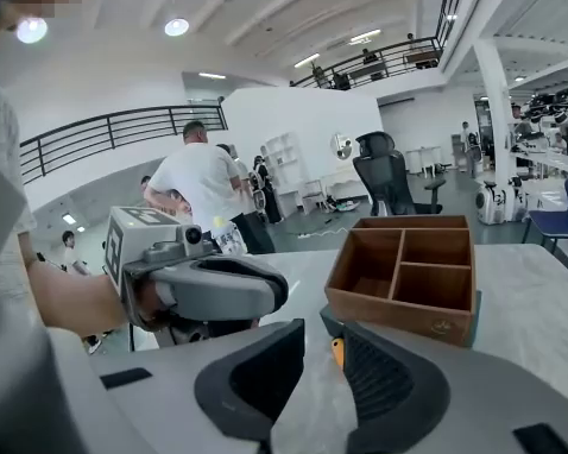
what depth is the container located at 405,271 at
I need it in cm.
approximately 20 cm
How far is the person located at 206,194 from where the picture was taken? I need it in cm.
approximately 125 cm
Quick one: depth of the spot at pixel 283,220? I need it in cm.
approximately 425 cm
